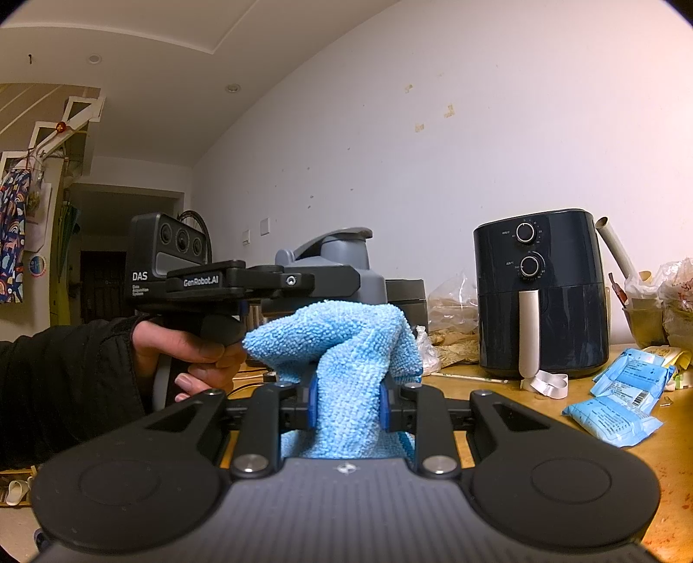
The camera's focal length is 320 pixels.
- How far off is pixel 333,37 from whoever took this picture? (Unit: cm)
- 136.4 centimeters
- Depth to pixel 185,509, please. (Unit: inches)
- 1.6 inches
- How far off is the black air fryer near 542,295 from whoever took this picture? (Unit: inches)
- 17.8 inches
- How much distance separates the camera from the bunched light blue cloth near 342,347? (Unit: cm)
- 11.5 centimeters
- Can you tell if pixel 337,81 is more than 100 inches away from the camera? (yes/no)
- No
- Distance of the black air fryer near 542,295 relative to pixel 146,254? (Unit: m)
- 0.529 meters
